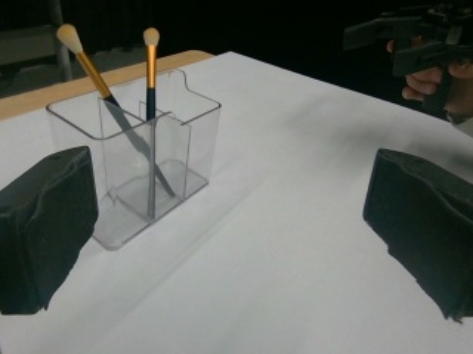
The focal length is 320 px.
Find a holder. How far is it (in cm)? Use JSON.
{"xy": [152, 155], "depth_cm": 23.0}
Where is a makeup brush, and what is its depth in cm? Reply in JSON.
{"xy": [65, 33], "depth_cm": 21.3}
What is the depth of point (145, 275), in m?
0.234
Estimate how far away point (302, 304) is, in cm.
22.9
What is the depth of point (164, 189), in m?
0.265
